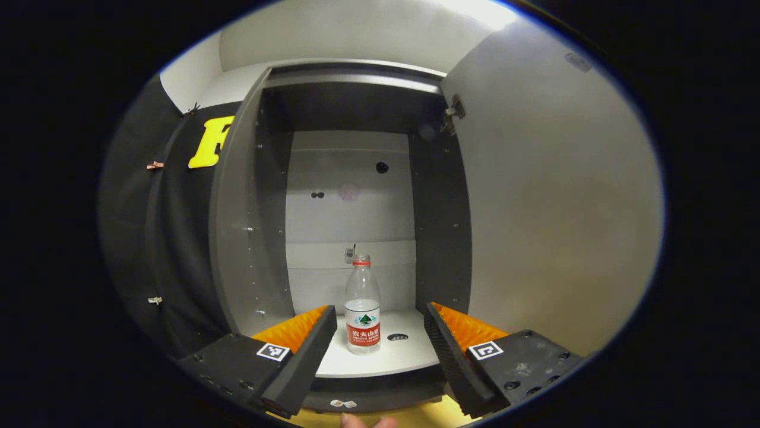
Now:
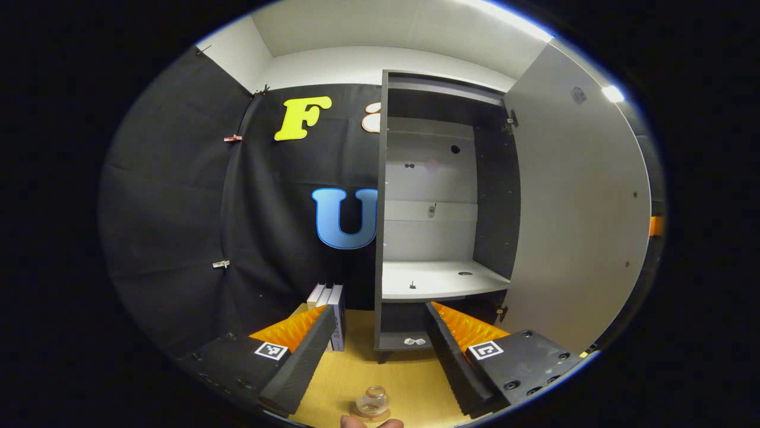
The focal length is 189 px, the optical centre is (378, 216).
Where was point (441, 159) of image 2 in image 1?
[362, 182]
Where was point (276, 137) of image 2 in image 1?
[190, 164]
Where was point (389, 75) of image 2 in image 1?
[280, 69]
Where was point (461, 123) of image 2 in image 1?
[390, 132]
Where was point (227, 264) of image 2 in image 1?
[159, 300]
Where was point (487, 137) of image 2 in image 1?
[424, 146]
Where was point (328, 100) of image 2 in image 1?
hidden
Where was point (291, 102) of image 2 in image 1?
[210, 122]
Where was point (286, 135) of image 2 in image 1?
[199, 162]
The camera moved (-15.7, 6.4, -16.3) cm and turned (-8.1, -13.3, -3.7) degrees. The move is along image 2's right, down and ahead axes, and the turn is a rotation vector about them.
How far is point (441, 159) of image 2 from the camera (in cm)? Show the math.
In image 1: (362, 182)
Lens distortion: too large to triangulate
Depth ~ 65.5 cm
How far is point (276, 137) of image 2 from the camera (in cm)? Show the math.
In image 1: (190, 164)
Lens distortion: too large to triangulate
Depth ~ 78.4 cm
